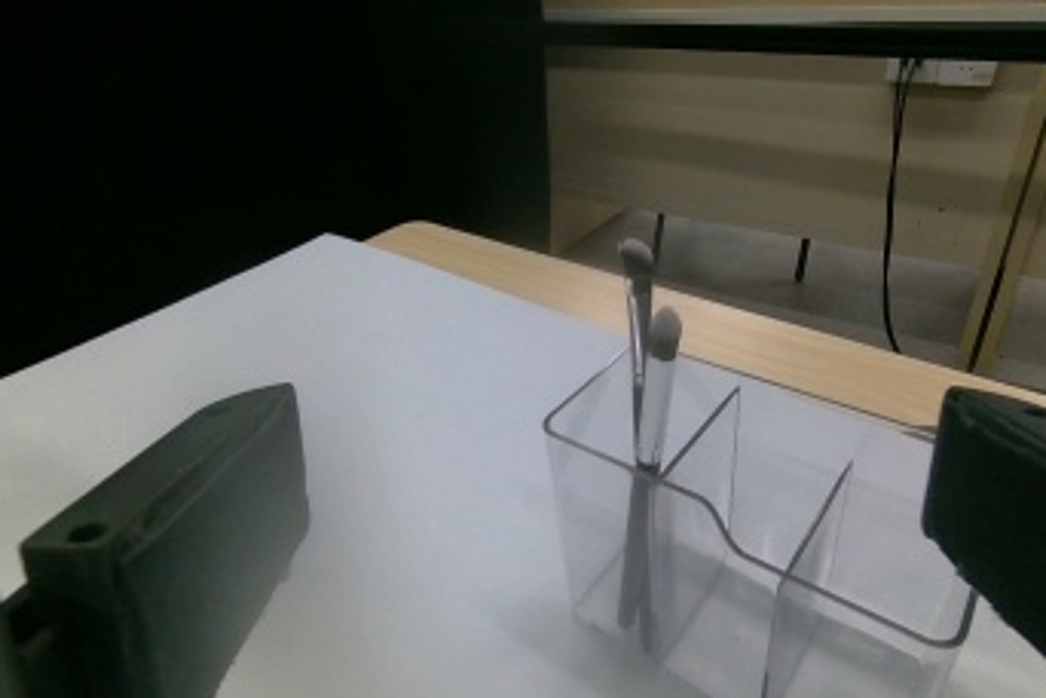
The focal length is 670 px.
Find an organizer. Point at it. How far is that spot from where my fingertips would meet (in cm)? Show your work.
Where the fingertips would meet: pixel (607, 416), depth: about 11.2 cm
Organizer: pixel (805, 604), depth: about 18.2 cm
Ahead = object depth - fingertip depth = 18.2 - 11.2 = 7.0 cm
Right of the fingertips: about 6.0 cm
Down from the fingertips: about 5.7 cm
Straight-line distance = sqrt(ahead^2 + right^2 + down^2) = sqrt(7.0^2 + 6.0^2 + 5.7^2) = 10.8 cm
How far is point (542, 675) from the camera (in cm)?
25.1
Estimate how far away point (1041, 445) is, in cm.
7.5
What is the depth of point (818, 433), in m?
0.218
